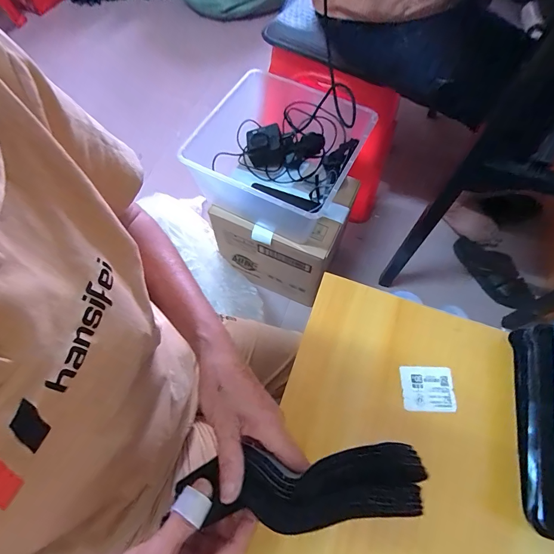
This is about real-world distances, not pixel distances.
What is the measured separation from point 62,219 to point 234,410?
18.2 cm

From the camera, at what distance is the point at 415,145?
1.25m

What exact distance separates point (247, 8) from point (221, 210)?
4.352 feet

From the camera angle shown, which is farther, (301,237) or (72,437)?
(301,237)

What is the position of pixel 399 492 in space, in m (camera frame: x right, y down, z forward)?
(0.078, 0.136, 0.218)

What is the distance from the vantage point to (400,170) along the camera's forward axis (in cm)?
134.0

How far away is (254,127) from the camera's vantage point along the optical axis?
80.7 cm

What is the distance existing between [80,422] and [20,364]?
0.08m

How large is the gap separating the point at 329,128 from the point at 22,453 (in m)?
0.74

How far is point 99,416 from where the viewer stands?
10.37 inches

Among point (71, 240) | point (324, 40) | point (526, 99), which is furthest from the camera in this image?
point (324, 40)

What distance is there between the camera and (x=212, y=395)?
0.27 metres

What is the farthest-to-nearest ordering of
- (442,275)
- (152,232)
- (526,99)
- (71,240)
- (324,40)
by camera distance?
(442,275)
(324,40)
(526,99)
(152,232)
(71,240)

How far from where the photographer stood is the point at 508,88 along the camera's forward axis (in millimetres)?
611

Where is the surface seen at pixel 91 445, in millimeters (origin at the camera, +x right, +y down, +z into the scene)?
(-141, 127, 261)

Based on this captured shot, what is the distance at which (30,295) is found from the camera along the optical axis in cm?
19.5

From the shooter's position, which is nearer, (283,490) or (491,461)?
(283,490)

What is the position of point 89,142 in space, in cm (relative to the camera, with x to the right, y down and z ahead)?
(-13.8, -9.9, 25.3)

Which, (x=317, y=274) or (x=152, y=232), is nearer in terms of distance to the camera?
(x=152, y=232)

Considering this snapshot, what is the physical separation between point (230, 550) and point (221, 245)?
2.270 ft

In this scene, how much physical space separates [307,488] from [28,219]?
0.814 ft

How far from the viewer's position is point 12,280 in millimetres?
186

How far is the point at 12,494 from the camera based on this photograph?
0.649ft
